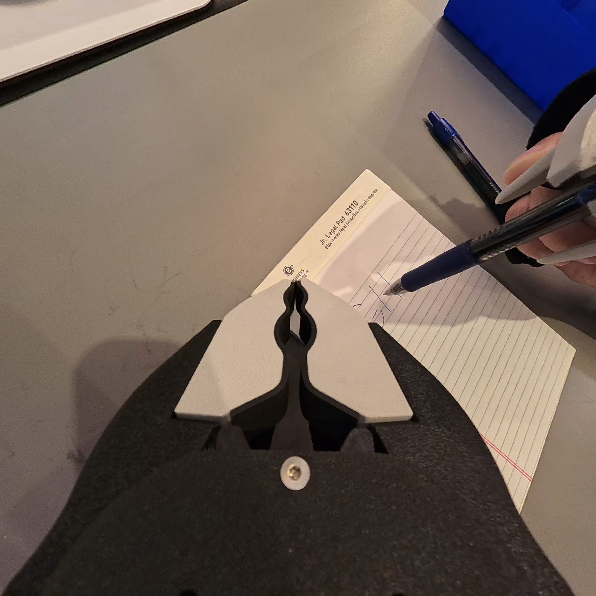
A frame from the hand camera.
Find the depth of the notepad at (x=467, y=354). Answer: Looks like 16.8 centimeters.
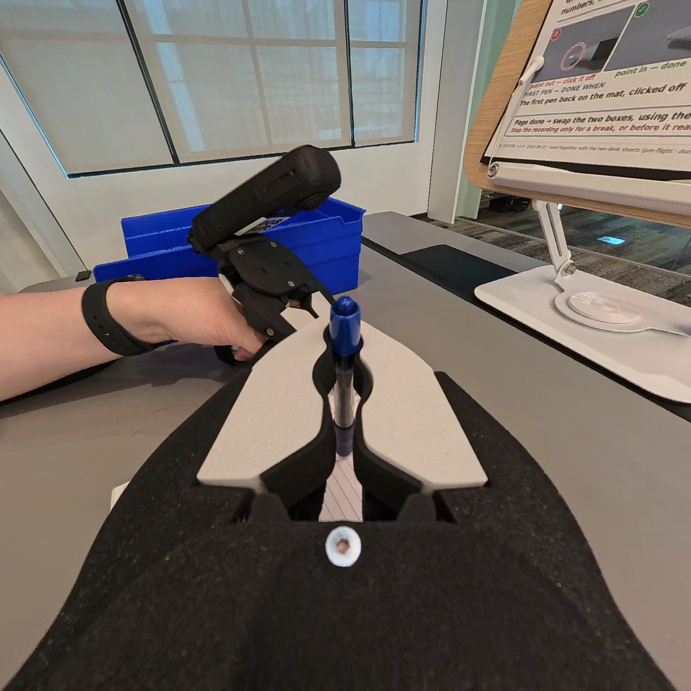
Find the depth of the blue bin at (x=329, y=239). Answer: Looks like 34.4 centimeters.
